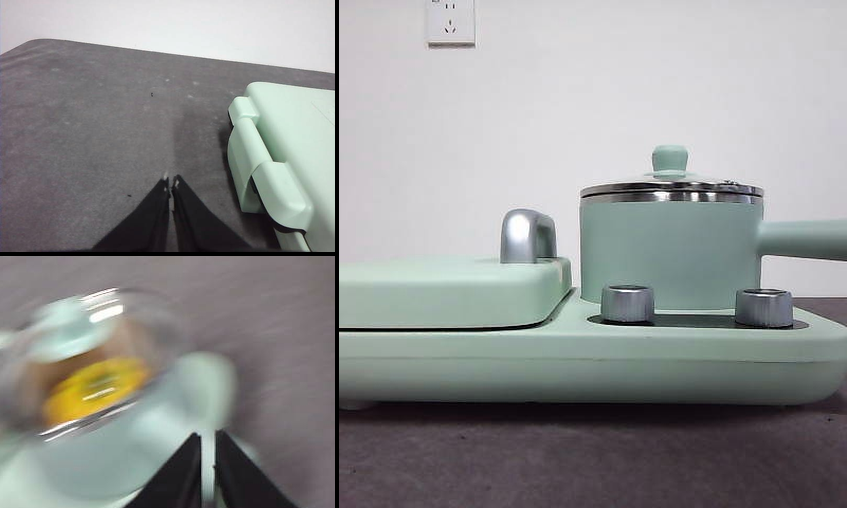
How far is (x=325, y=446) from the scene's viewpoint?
0.400 meters

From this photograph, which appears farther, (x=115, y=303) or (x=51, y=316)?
(x=115, y=303)

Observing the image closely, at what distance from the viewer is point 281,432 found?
425 millimetres

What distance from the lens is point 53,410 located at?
391mm

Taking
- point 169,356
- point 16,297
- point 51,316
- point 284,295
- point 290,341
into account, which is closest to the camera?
point 169,356

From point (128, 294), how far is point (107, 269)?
375 millimetres

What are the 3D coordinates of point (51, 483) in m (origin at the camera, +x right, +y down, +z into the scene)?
(-0.090, 0.078, 0.364)

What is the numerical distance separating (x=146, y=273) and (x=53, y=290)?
0.162 meters

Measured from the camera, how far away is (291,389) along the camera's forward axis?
45.7 cm

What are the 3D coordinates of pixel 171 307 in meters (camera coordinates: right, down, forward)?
(0.005, -0.106, 0.622)

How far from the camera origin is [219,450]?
11.0 centimetres

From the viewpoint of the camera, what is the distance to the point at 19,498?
15.18 inches

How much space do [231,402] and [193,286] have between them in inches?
9.47

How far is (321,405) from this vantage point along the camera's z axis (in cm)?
43.3

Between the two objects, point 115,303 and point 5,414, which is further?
point 115,303

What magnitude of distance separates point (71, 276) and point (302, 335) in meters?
0.429

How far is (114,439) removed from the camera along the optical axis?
319mm

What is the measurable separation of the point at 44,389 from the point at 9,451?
7.1 cm

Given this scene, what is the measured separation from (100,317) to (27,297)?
1.436 feet

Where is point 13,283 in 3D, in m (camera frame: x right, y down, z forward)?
(-0.272, -0.177, 0.798)

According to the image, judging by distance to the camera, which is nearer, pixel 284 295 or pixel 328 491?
pixel 328 491

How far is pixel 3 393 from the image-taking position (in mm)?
370

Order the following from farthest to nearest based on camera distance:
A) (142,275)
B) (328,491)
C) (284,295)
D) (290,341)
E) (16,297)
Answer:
(16,297) > (142,275) > (284,295) > (290,341) > (328,491)
